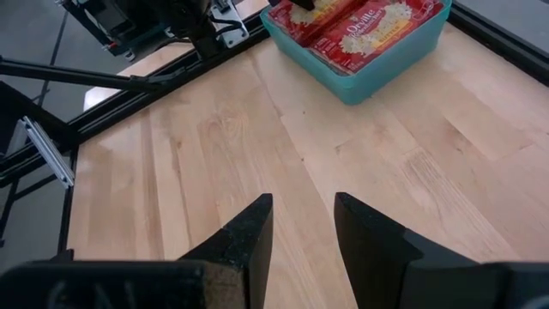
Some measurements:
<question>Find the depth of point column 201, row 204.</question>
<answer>41 centimetres</answer>
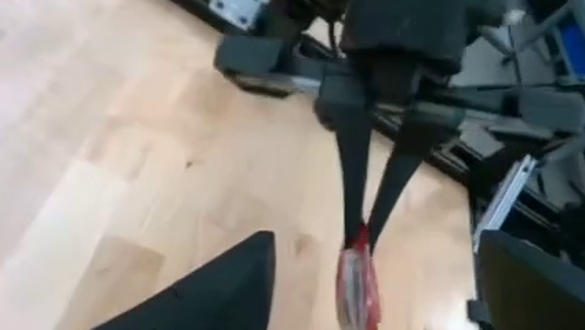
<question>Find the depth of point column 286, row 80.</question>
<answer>23 centimetres</answer>
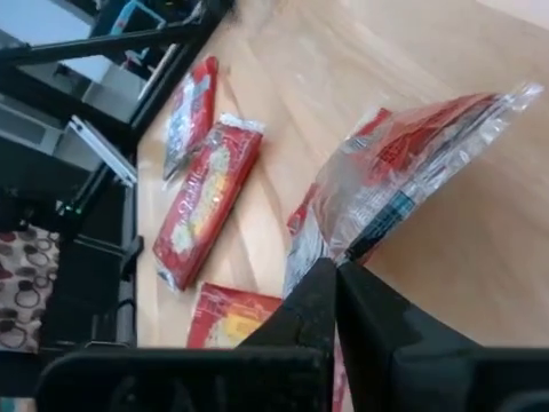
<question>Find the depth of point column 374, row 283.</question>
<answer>8 centimetres</answer>
